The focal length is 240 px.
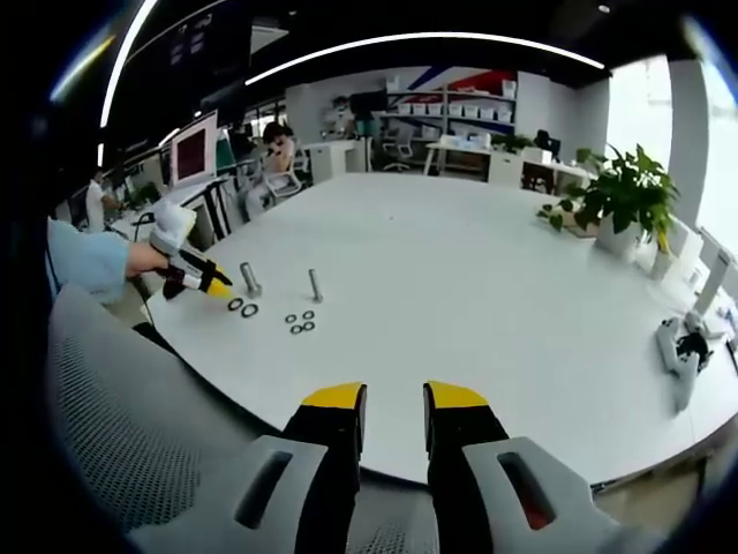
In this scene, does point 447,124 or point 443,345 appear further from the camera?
point 447,124

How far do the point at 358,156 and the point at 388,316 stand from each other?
13.385 feet

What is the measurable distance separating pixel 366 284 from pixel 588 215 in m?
0.637

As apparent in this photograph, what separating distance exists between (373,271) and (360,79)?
6090mm

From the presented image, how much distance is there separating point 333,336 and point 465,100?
5.453m

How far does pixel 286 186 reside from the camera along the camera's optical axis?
221.9 centimetres

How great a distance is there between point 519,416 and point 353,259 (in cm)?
41.6

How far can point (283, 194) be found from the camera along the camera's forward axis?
214.4 cm

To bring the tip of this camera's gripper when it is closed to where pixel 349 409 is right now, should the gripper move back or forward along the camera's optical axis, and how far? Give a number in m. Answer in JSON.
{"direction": "back", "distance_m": 0.044}

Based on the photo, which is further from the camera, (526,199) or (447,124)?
(447,124)

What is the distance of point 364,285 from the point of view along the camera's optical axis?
17.09 inches

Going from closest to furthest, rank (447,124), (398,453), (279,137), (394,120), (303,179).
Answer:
(398,453)
(279,137)
(303,179)
(447,124)
(394,120)

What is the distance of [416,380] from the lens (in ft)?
0.904

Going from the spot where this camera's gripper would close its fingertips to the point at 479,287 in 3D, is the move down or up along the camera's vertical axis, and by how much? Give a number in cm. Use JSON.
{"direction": "up", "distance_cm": 3.3}

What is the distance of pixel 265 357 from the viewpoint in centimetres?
30.2

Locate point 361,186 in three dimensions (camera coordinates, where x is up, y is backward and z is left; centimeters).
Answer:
(38.7, -101.1, 10.9)

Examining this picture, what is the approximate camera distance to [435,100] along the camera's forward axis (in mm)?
4178

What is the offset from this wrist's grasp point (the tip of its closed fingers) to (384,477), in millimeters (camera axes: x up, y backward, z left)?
(-143, -51, 13)

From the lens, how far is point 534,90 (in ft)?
10.385

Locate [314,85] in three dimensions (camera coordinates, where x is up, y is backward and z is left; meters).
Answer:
(4.877, -4.673, 1.865)

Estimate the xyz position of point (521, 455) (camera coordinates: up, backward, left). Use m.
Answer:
(-0.051, -0.047, -0.038)

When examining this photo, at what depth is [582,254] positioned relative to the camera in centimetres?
50.8

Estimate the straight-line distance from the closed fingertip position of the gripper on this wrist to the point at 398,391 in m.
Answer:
0.159

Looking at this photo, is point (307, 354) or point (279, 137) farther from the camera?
point (279, 137)

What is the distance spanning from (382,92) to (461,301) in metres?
4.257

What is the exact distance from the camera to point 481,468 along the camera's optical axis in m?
0.046

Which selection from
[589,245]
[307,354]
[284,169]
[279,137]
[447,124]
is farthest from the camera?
[447,124]
